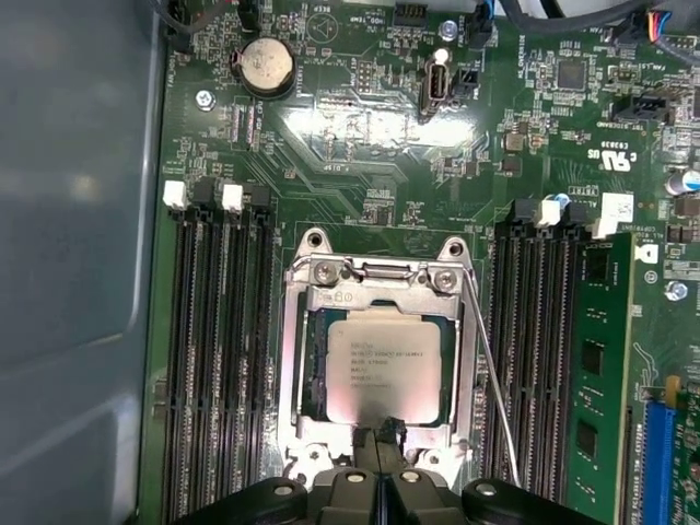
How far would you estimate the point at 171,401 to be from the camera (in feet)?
0.548

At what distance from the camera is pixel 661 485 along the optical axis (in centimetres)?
16.8

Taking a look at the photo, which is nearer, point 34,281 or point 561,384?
point 34,281

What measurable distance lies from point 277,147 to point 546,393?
0.476 feet

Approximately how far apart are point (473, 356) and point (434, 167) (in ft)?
0.252

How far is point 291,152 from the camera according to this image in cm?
17.2

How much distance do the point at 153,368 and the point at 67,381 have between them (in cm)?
4.6

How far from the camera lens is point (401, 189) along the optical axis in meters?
0.174

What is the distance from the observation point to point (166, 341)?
167 millimetres

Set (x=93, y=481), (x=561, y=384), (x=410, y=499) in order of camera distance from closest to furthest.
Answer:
(x=410, y=499) < (x=93, y=481) < (x=561, y=384)

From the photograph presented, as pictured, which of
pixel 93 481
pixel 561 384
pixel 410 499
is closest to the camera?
pixel 410 499

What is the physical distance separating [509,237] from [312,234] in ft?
0.253

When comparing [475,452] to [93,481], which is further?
[475,452]

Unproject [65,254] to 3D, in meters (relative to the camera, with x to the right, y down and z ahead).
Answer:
(-0.079, -0.004, 0.119)

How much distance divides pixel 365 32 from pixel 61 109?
0.115 m

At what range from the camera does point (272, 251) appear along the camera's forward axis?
170 millimetres

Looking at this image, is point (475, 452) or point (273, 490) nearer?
point (273, 490)

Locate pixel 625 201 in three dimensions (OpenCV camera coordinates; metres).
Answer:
(0.114, -0.028, 0.177)

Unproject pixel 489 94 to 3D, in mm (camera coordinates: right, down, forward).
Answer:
(57, -71, 176)

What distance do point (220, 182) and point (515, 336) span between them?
132 mm

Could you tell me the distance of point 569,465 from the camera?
16.9 cm

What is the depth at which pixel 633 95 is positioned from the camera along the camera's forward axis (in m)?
0.175

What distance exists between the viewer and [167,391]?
0.548 ft
